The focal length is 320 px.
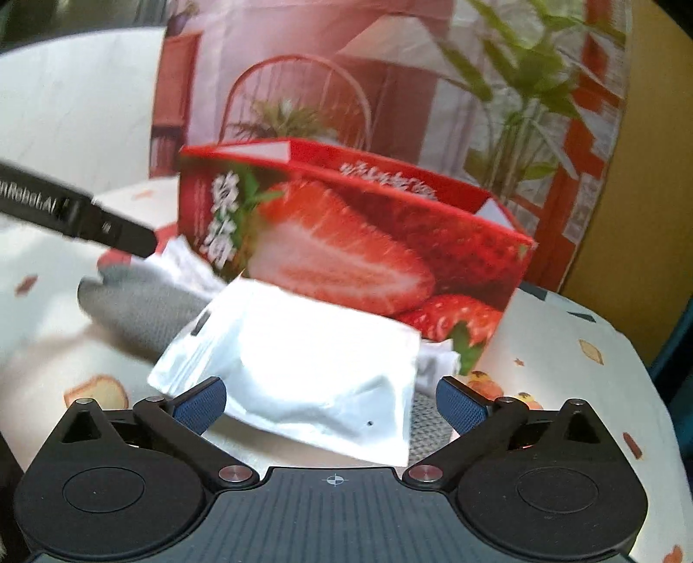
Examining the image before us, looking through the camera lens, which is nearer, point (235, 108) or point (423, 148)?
point (423, 148)

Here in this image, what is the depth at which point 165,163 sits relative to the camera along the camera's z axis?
0.887m

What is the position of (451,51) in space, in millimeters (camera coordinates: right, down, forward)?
(246, -507, 480)

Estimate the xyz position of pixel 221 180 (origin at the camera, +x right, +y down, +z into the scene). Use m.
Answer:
(-0.093, -0.103, 0.253)

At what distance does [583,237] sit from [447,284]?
0.550 meters

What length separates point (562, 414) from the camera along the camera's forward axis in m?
0.069

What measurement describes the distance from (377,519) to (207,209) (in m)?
0.283

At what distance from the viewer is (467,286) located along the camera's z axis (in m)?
0.223

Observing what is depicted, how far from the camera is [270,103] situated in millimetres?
681

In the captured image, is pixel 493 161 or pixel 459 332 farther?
pixel 493 161

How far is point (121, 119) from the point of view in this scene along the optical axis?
34.98 inches

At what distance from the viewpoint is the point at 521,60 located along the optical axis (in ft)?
1.399

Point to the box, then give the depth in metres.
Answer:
[347, 243], 0.240 metres

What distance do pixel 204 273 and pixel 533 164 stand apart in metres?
0.628

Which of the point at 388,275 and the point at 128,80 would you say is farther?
the point at 128,80

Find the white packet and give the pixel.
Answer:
(312, 368)

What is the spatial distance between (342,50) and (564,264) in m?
0.677

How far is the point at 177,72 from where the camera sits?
2.374 feet

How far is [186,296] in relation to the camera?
0.232m
